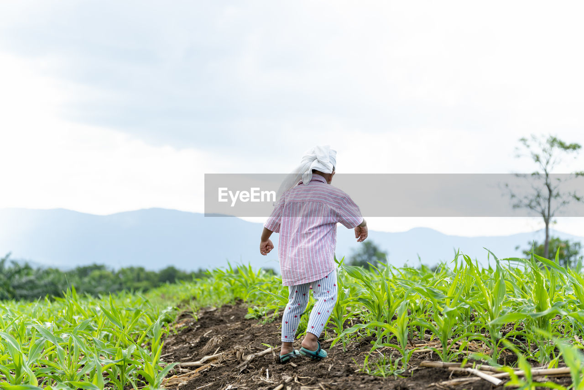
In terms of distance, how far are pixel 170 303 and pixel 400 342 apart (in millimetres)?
4802

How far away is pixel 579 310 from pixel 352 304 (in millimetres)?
1581

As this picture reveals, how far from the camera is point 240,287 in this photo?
5488 mm

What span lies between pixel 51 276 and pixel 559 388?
1490cm

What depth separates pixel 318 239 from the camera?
3.05 meters

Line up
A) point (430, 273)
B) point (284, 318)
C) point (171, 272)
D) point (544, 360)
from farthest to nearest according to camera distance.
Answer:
point (171, 272), point (430, 273), point (284, 318), point (544, 360)

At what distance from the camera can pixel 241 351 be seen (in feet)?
11.1

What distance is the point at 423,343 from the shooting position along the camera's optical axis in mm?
2732

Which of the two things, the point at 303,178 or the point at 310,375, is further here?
the point at 303,178

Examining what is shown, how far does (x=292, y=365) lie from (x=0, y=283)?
41.3 feet

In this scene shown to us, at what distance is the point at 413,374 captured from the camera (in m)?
2.28

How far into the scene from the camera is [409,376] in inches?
89.8

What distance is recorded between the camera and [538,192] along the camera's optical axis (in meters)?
30.6

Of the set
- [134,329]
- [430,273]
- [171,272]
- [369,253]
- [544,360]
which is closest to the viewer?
[544,360]

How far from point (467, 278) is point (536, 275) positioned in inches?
21.4

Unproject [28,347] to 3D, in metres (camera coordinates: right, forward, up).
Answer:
(-2.13, 3.37, -1.23)

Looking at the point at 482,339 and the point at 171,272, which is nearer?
the point at 482,339

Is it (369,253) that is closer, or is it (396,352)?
(396,352)

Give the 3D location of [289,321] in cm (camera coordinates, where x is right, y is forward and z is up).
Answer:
(-1, 300, -91)

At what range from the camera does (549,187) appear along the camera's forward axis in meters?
30.2

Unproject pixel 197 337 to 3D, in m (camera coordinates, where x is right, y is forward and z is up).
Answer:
(-1.01, 4.44, -1.52)

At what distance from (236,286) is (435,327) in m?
3.17

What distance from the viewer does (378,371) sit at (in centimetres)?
240
